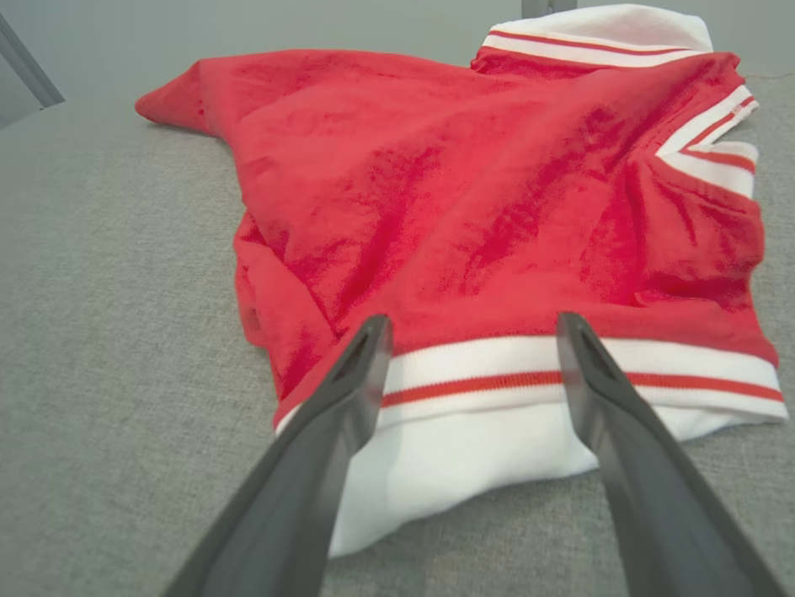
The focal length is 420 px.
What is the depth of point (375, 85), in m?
0.259
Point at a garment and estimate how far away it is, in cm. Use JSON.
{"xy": [493, 210], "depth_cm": 15.7}
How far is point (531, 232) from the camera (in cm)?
16.4
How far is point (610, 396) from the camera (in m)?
0.079
